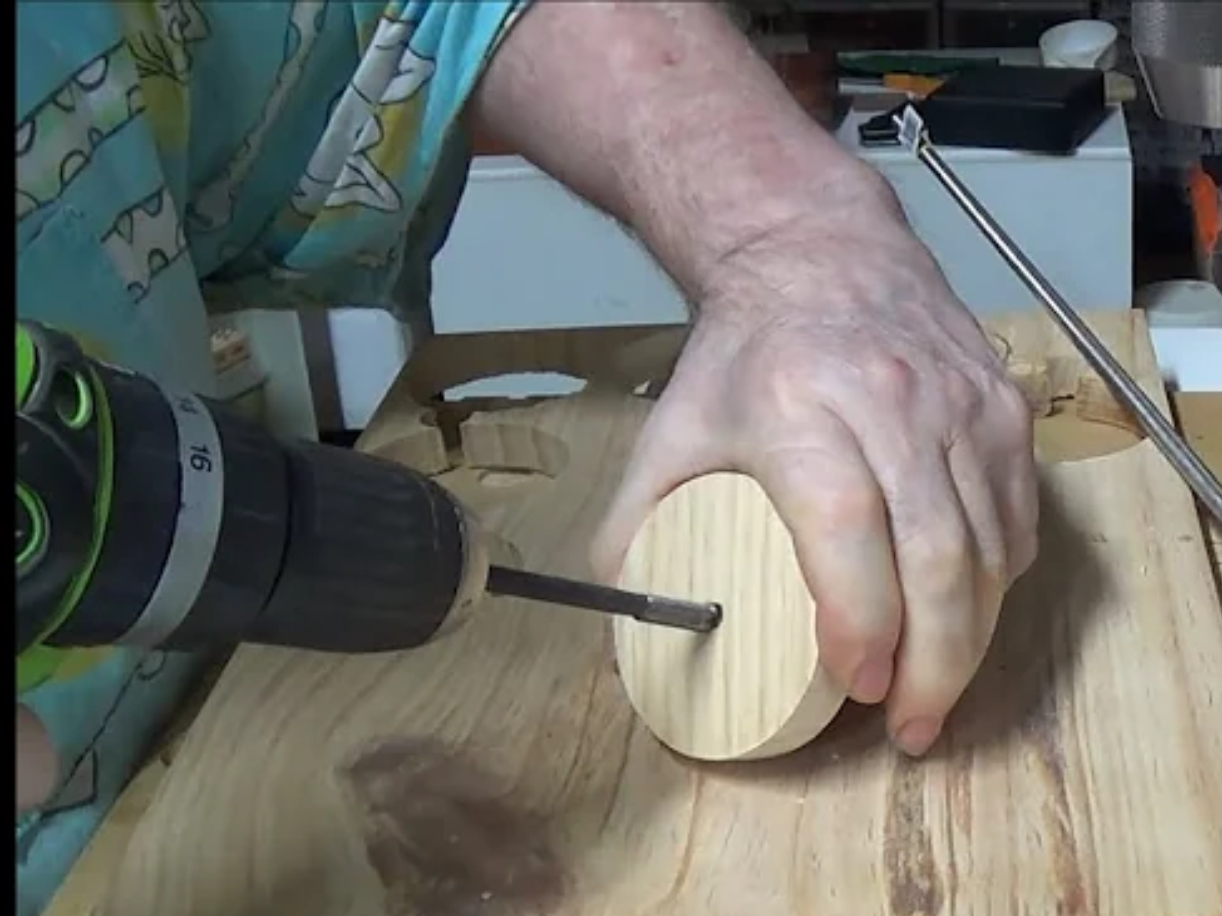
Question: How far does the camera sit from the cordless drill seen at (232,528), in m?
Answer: About 0.694 m.

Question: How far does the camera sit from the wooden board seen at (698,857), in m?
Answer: About 0.828 m.

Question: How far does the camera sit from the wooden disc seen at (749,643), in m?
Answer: About 0.854 m.

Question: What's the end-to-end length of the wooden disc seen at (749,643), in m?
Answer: About 0.090 m.

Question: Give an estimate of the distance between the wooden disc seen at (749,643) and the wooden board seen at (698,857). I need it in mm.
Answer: About 70 mm.

